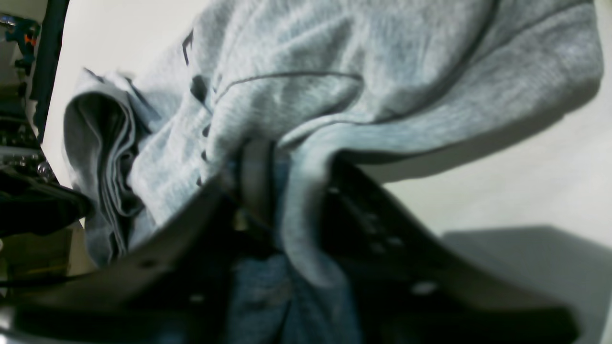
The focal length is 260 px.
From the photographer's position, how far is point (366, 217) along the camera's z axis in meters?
0.073

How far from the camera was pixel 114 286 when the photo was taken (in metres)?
0.050

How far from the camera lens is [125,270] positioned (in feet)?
0.179

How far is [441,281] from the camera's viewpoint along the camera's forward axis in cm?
5.2

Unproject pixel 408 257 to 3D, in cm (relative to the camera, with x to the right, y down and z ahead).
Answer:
(2.3, 1.9, 5.9)

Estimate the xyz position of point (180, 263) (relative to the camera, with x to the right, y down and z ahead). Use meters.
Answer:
(-0.028, 0.020, 0.058)

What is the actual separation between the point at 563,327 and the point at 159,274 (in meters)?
0.070

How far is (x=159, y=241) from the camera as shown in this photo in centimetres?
6.4

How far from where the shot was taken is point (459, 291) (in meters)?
0.049

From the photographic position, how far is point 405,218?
71 millimetres

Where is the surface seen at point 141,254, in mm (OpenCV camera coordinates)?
(-38, 19, 60)

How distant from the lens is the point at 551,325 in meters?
0.039

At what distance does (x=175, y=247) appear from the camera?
6.2cm
